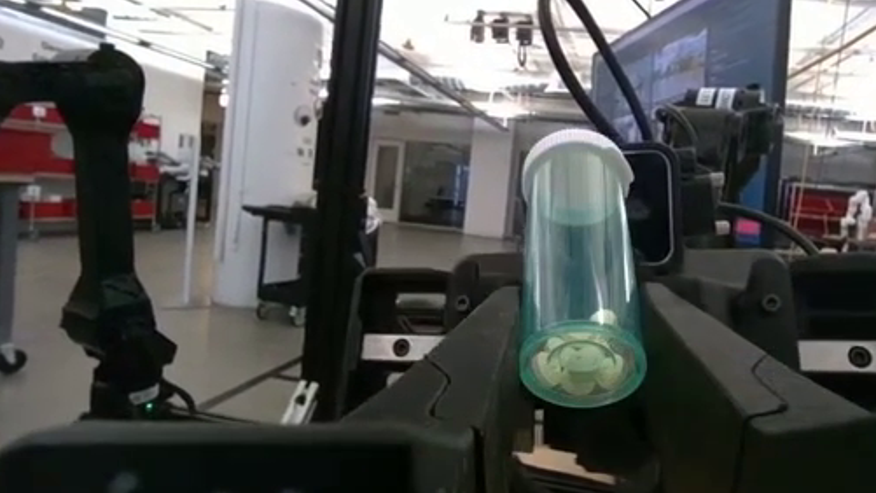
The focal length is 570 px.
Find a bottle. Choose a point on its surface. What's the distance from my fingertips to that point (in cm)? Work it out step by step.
Where the fingertips would meet: pixel (571, 311), depth ≈ 10.9 cm
Bottle: pixel (584, 368), depth ≈ 9.2 cm
Ahead = object depth − fingertip depth = 9.2 − 10.9 = -1.7 cm
Right of the fingertips ≈ 0.1 cm
Down from the fingertips ≈ 0.6 cm
Total distance = √(ahead² + right² + down²) = √((-1.7)² + 0.1² + 0.6²) = 1.8 cm
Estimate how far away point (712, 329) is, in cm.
8.4
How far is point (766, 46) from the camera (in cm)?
67.0
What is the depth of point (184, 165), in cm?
522.4
